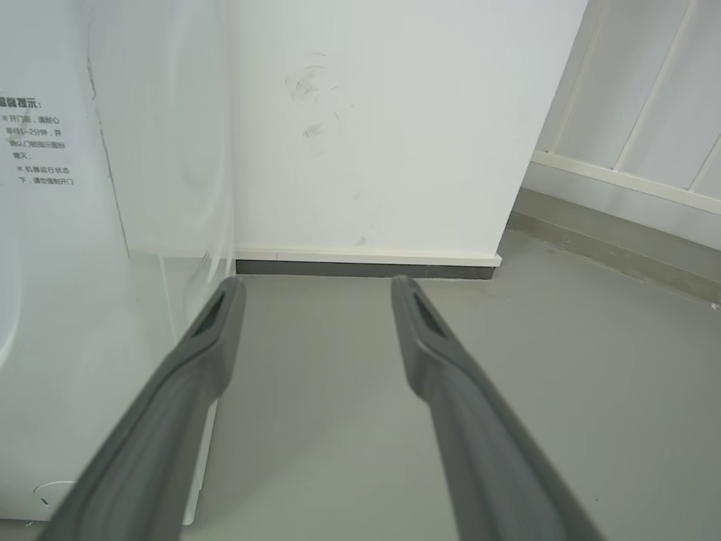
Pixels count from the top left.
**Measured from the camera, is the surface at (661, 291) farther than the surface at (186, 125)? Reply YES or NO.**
YES.

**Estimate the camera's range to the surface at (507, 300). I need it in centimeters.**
Approximately 100.0 cm.

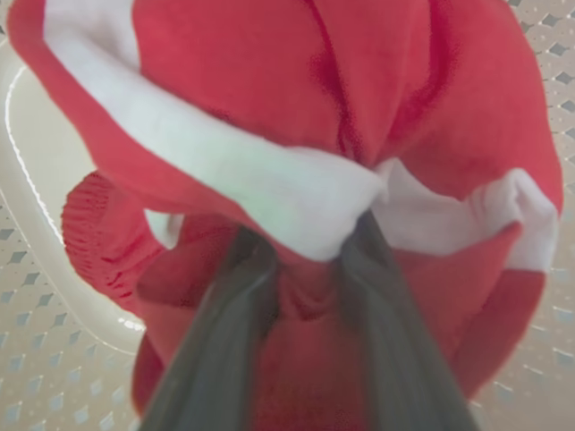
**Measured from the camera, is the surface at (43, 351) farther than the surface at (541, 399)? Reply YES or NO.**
YES.

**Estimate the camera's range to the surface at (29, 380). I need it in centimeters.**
Approximately 19.6 cm.

